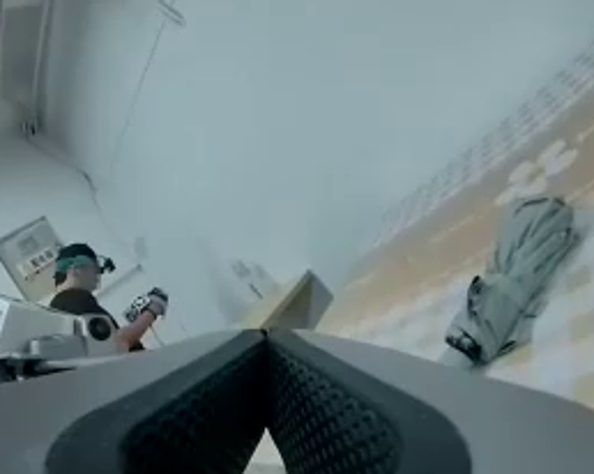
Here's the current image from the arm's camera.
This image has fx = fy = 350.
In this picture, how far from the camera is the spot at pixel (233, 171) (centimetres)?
147.9 centimetres

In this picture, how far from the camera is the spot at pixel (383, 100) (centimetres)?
105.7 centimetres

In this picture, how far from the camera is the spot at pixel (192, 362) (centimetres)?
9.4 centimetres

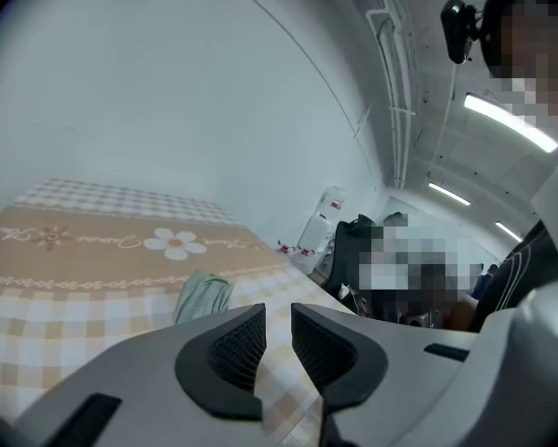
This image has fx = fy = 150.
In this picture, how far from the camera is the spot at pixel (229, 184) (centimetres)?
102.0 centimetres

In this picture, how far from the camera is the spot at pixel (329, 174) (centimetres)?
179.5 centimetres

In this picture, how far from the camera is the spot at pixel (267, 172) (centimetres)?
120.0 centimetres

